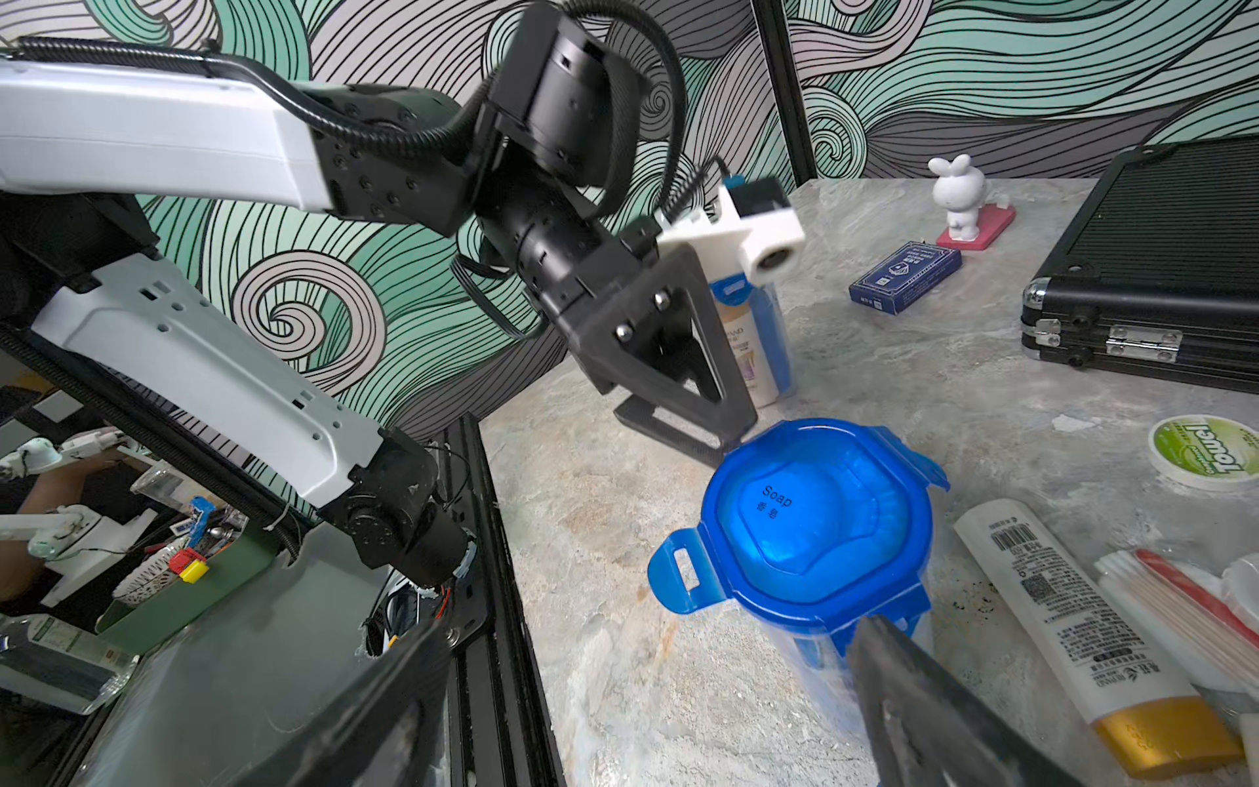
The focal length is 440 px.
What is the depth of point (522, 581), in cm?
41.7
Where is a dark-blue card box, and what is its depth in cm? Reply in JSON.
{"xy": [907, 276], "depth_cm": 46.5}
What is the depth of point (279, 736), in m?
0.406
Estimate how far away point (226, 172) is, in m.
0.231
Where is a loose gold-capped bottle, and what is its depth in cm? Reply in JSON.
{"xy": [1063, 625], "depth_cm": 21.3}
